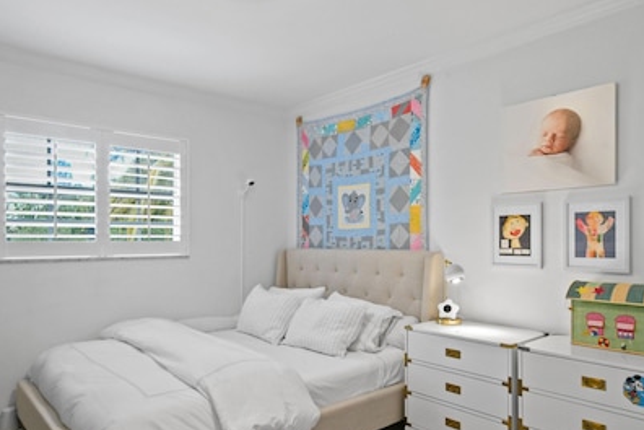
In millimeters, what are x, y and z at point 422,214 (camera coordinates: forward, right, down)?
(3545, 731, 6)

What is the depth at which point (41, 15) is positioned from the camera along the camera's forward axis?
8.94ft

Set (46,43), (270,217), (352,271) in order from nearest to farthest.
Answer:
(46,43), (352,271), (270,217)

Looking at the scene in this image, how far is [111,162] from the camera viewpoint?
142 inches

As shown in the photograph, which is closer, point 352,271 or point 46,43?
point 46,43

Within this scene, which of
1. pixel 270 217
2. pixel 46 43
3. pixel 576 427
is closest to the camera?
pixel 576 427

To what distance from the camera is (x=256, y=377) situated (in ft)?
7.55

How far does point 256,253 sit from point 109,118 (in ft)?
5.44

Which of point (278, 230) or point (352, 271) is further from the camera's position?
point (278, 230)

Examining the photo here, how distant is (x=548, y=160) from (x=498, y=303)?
929mm

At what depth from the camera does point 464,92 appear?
3336 millimetres

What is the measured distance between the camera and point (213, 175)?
417 centimetres

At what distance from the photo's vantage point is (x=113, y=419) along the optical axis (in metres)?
1.89

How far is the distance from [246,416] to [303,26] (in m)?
2.19

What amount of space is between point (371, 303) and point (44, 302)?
7.64ft

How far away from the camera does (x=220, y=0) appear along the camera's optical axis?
2601 mm

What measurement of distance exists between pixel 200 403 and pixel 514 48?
275 cm

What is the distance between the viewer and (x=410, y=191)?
3.64 m

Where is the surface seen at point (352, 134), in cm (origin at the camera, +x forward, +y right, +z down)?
(407, 25, -66)

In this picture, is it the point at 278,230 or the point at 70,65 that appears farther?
the point at 278,230

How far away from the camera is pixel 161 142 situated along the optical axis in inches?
153

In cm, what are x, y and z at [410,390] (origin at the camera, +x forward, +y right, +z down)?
(295, 56, 111)

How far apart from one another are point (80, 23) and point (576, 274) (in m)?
3.19
